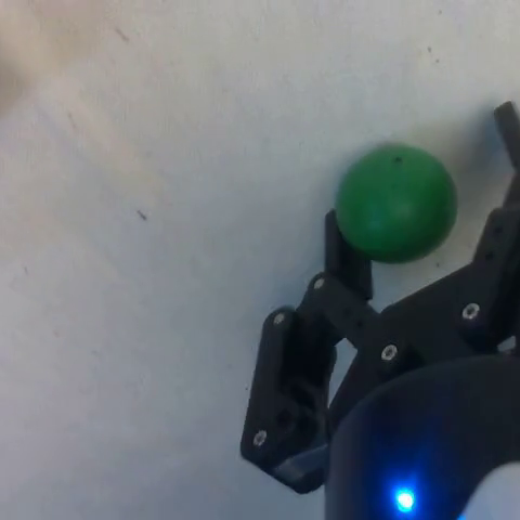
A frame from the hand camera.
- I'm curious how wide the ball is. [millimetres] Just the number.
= 42
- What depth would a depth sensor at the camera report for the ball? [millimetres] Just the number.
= 221
